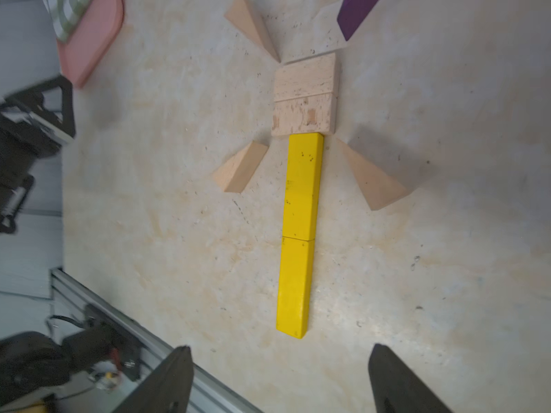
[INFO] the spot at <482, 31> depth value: 14.8 centimeters
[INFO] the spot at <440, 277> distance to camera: 16.4 centimeters
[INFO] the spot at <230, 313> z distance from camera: 29.0 centimeters
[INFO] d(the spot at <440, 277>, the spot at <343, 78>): 16.7 centimeters
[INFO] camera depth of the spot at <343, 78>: 19.8 centimeters
